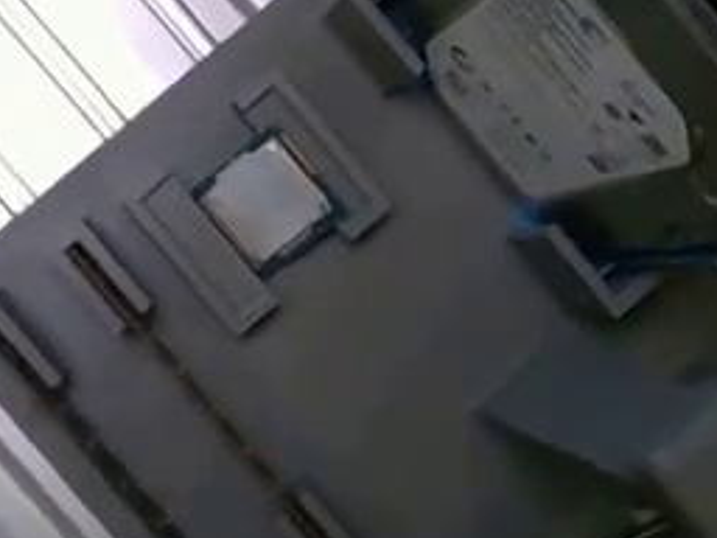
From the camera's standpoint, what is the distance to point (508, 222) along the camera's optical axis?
373 mm

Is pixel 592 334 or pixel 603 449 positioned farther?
pixel 592 334

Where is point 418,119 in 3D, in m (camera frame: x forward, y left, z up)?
(0.367, -0.018, 0.048)

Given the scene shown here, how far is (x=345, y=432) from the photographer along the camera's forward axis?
1.192 ft

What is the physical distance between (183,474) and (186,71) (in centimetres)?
13.1

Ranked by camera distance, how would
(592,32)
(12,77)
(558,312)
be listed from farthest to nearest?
(558,312)
(12,77)
(592,32)

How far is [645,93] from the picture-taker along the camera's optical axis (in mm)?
262

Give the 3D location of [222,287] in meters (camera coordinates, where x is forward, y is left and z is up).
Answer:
(0.348, 0.043, -0.006)

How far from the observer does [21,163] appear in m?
0.350

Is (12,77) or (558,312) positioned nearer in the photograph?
(12,77)

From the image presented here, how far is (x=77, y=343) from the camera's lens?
0.344 meters

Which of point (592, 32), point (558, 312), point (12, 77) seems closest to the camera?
point (592, 32)

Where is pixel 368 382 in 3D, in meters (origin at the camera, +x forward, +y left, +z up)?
(0.365, -0.002, -0.037)

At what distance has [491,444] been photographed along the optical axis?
37.4cm

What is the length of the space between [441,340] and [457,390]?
0.68 inches

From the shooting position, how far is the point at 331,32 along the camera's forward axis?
0.362 metres

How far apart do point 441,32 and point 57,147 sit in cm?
12.7

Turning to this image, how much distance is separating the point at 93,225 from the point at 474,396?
135 mm

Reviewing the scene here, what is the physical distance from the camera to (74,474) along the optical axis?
346 millimetres

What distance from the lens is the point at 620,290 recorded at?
34.4 centimetres

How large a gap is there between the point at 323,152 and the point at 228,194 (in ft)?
0.107

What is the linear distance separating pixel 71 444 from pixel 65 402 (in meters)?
0.014

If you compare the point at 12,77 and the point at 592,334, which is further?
the point at 592,334
